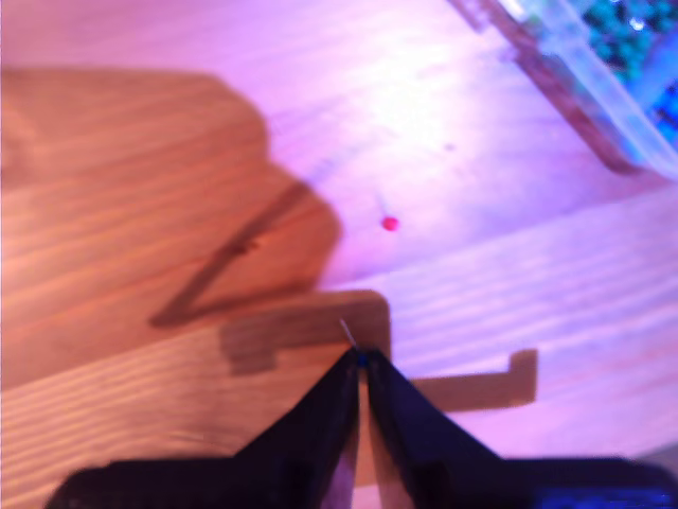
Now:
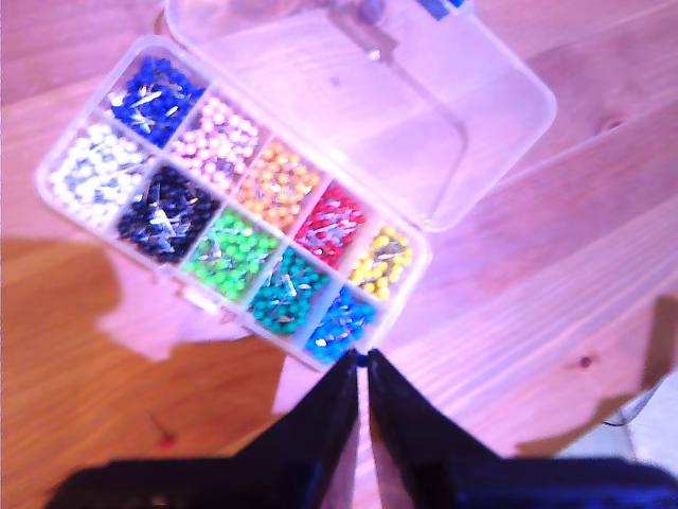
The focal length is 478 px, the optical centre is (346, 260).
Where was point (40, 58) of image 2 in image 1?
out of view
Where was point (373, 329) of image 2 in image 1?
out of view
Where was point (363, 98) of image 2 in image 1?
out of view
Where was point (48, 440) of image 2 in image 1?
[242, 183]
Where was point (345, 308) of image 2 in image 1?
out of view
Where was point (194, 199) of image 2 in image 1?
out of view
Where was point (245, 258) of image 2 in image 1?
out of view
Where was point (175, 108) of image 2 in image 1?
out of view
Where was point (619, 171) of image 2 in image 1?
out of view
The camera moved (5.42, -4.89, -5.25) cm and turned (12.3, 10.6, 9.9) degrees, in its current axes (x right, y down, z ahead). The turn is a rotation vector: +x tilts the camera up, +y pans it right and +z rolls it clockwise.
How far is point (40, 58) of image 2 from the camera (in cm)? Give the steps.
Match in image 1: out of view, so can't triangulate
Depth by eye ≈ 15.9 cm
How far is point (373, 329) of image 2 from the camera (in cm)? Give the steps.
Match in image 1: out of view, so can't triangulate
Depth by eye ≈ 18.9 cm
